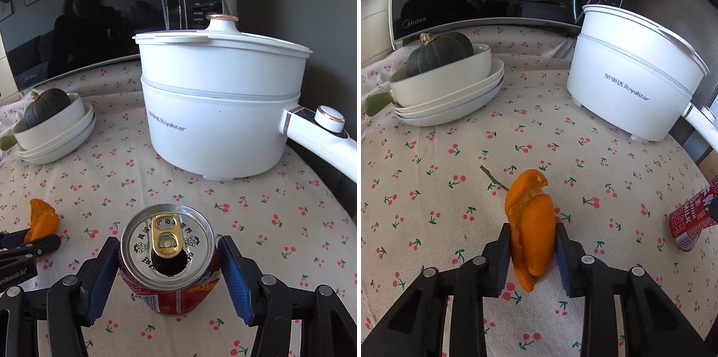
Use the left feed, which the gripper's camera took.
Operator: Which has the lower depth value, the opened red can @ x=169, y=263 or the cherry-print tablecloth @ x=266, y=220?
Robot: the opened red can
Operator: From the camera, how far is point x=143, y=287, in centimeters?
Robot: approx. 9.2 cm
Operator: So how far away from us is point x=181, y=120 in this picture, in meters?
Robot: approx. 0.208 m
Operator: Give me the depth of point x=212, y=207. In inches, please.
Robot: approx. 8.9 in
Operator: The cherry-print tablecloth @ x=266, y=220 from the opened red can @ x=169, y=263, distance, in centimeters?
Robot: approx. 15.3 cm
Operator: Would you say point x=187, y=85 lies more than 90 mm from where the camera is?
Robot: yes
